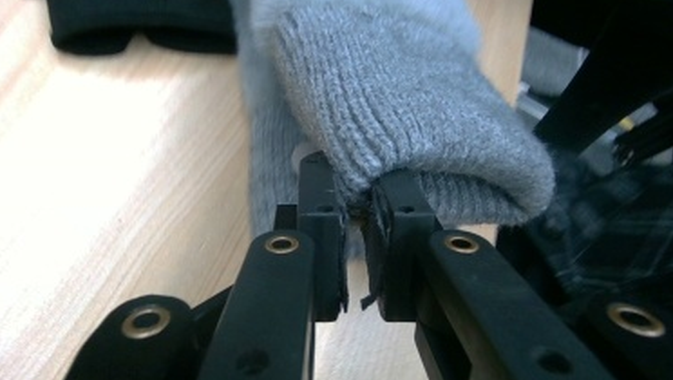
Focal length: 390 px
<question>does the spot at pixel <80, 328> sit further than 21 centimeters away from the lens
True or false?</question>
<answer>False.</answer>
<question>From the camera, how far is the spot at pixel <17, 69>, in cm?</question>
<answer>15.9 centimeters.</answer>
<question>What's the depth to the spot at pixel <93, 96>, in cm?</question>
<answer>16.4 centimeters.</answer>
